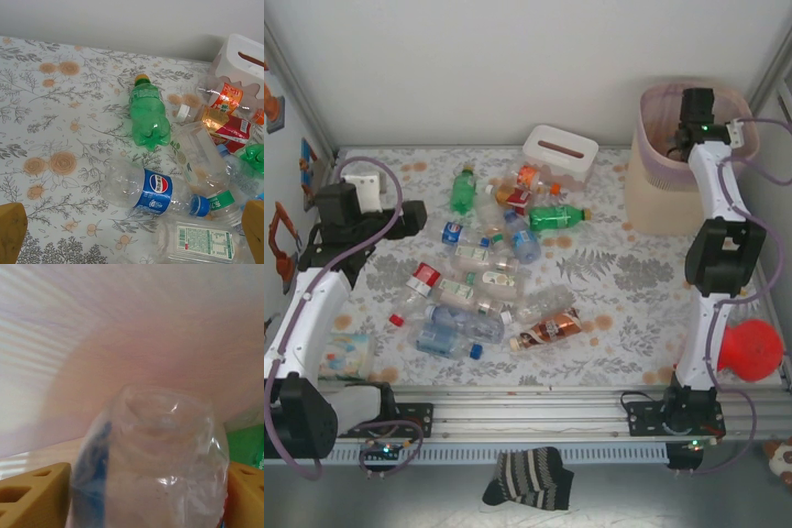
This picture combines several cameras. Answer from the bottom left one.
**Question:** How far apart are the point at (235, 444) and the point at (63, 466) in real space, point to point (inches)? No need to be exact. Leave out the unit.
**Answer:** 6

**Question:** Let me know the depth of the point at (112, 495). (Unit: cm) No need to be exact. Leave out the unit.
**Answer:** 7

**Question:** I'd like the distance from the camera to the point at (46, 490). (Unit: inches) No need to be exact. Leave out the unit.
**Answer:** 3

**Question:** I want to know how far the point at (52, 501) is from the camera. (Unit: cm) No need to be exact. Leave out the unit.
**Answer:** 8

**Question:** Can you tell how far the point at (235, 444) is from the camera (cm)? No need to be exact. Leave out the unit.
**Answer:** 20

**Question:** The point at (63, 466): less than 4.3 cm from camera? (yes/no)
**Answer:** no

